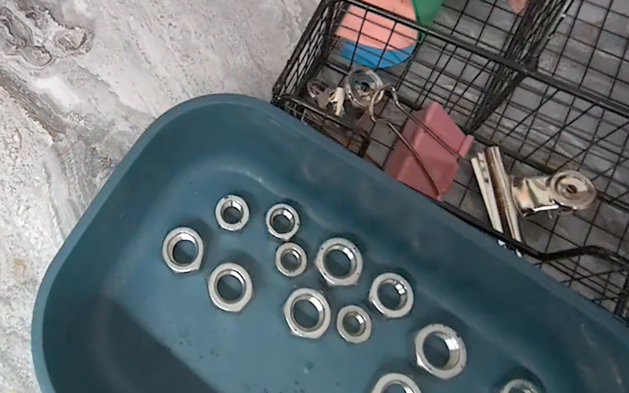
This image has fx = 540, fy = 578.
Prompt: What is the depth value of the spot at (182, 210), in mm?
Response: Around 307 mm.

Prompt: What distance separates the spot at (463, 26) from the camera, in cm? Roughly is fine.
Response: Around 36 cm.

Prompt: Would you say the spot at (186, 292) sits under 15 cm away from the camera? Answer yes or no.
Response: No.

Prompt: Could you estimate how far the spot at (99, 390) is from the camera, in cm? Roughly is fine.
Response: Around 26 cm.

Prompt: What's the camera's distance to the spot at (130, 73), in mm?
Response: Around 330 mm.

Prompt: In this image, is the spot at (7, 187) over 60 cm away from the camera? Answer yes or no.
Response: No.

